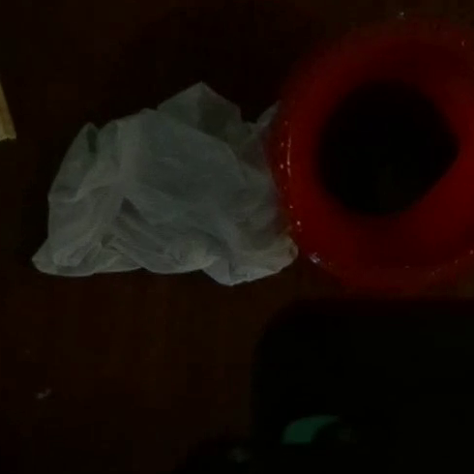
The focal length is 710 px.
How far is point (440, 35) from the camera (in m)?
0.361
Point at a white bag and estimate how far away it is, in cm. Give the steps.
Pixel: (164, 204)
Edge pixels: (163, 273), (173, 97)
Size in the image = √((173 - 163)² + (273 - 97)²) = 176 px
True size ≈ 10.5 cm
Distance = focal length × true size / size in the image = 710 × 10.5 / 176 = 42.4 cm
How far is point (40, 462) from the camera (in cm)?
48.8
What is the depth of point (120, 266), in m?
0.439
